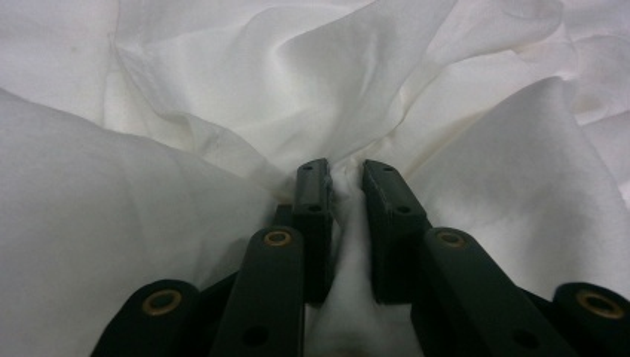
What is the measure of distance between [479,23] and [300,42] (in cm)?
9.0

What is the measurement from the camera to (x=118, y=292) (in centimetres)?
9.9

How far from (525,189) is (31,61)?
0.196m

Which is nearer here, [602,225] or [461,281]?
[461,281]

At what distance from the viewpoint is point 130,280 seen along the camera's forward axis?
101 millimetres

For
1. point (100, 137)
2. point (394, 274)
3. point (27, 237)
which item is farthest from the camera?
point (100, 137)

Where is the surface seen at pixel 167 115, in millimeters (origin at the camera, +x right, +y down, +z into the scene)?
(-59, -25, 128)

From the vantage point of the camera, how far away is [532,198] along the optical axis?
4.46 inches

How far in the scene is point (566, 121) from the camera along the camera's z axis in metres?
0.123

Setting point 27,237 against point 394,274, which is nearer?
point 394,274

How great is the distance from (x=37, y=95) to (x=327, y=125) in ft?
0.377

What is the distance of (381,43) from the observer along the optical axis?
13.6 cm

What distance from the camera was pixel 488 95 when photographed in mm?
144

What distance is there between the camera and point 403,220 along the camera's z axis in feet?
0.245

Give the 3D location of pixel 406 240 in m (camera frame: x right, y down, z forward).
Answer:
(0.021, 0.014, 0.076)

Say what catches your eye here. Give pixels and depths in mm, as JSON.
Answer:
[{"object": "white cloth", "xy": [223, 73], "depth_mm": 141}]

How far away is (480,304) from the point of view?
53mm

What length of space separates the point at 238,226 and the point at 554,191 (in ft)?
0.359
